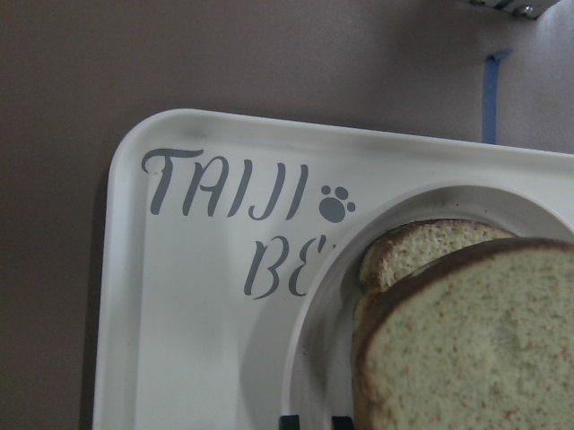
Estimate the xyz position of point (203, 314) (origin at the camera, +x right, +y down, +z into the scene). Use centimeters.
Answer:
(-3.9, 4.5, 19.4)

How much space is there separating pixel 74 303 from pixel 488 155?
0.754ft

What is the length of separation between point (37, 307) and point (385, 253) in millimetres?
154

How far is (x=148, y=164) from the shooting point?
0.192 meters

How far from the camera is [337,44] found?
22.9 cm

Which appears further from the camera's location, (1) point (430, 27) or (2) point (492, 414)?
(1) point (430, 27)

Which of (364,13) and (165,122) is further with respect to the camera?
(364,13)

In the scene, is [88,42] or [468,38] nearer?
[88,42]

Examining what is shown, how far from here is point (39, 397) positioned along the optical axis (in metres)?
0.173

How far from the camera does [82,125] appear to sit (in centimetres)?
18.8

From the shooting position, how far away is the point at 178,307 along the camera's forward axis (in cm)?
19.1

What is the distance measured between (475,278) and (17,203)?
0.191 metres

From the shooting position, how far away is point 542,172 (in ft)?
0.847

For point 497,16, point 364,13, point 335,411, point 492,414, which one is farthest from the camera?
point 497,16

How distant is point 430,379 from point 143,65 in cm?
18.5

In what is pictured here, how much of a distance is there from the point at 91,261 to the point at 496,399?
17.5 centimetres

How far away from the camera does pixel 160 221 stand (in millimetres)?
192

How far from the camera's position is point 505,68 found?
261 mm

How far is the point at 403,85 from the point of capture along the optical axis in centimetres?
23.8

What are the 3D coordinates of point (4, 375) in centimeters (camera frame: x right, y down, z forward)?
(-11.6, 6.5, 17.1)

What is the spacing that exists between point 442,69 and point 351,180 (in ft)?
0.306

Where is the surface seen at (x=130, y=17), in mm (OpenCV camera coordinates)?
(-75, -96, 199)

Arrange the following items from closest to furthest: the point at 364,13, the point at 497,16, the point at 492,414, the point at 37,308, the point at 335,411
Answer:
the point at 492,414
the point at 37,308
the point at 335,411
the point at 364,13
the point at 497,16
